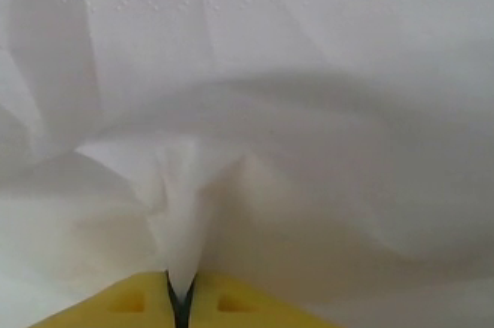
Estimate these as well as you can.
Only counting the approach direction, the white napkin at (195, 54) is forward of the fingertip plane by 0.033 m.
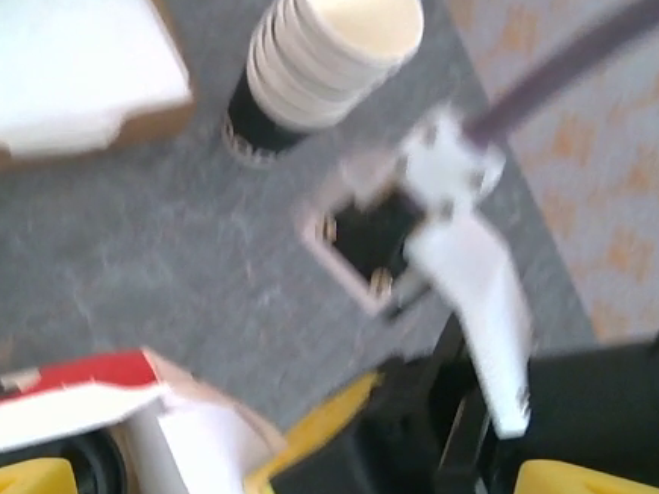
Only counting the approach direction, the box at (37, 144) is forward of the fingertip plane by 0.333 m.
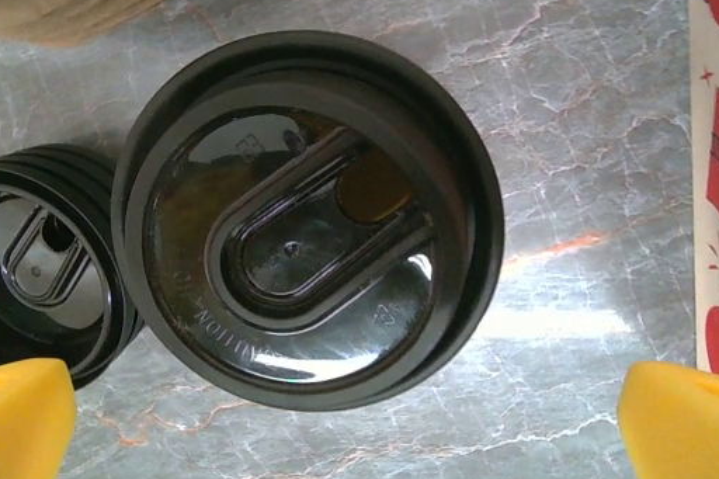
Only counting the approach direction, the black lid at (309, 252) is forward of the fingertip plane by 0.028 m.
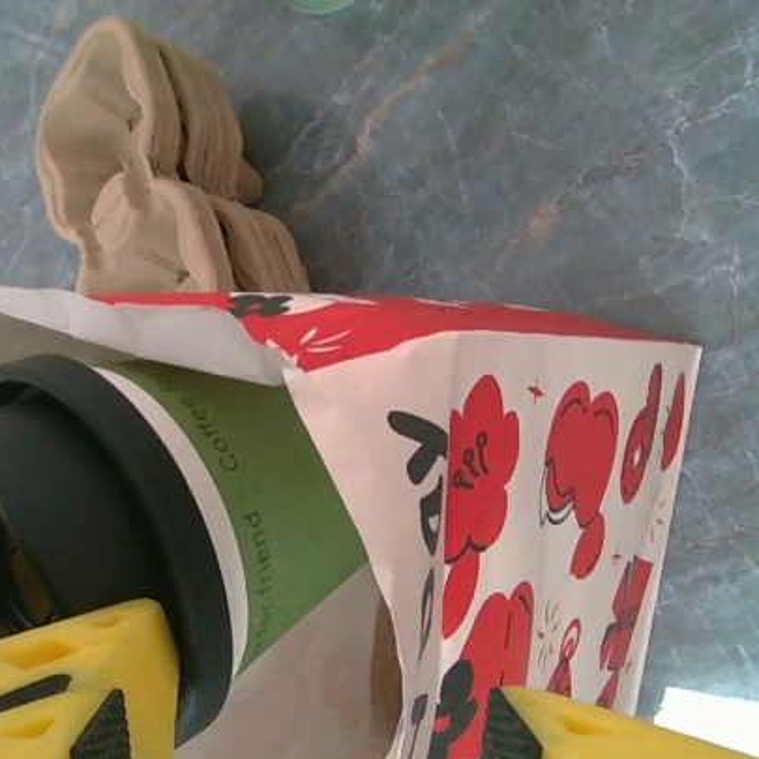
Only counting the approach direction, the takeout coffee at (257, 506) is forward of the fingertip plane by 0.054 m.
